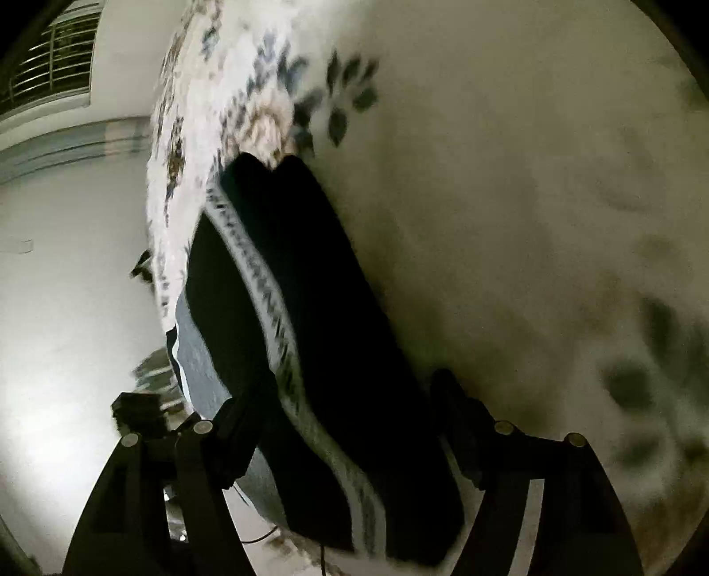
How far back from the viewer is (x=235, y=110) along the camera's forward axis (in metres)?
0.163

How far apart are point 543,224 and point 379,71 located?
8.5cm

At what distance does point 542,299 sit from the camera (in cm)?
6.6

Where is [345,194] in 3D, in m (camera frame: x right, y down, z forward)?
(-0.002, -0.046, 0.112)

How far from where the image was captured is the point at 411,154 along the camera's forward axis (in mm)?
85

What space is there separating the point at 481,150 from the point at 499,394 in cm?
8.2

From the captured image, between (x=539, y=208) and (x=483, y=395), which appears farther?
(x=483, y=395)

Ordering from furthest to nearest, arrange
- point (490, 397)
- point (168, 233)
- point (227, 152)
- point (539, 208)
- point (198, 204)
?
1. point (168, 233)
2. point (198, 204)
3. point (227, 152)
4. point (490, 397)
5. point (539, 208)

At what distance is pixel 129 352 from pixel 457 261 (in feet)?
6.761

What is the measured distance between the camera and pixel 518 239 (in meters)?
0.068

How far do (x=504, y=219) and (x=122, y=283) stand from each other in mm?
2088

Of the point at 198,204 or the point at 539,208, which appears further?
the point at 198,204

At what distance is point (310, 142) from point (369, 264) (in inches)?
2.71

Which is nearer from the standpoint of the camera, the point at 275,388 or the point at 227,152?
the point at 275,388

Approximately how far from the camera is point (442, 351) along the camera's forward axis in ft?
0.322

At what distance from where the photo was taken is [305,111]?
0.376 ft

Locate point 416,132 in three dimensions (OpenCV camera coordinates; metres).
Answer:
(0.023, -0.059, 0.081)

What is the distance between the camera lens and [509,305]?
2.94 inches

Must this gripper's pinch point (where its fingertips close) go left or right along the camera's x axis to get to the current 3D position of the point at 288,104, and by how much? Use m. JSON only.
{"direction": "left", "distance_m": 0.035}

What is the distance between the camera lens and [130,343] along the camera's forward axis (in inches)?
55.52

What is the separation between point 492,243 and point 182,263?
39.6 centimetres

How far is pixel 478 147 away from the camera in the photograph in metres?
0.068

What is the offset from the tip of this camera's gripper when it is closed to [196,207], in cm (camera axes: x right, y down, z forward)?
(-17.3, -14.2, 13.1)

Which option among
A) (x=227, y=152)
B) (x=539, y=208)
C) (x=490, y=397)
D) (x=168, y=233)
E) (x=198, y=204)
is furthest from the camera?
(x=168, y=233)

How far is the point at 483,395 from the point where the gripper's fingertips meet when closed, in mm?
63

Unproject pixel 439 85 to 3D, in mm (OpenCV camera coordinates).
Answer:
(31, -74, 68)

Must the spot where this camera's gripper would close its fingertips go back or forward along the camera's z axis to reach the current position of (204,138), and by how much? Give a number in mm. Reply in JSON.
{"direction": "forward", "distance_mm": 87}
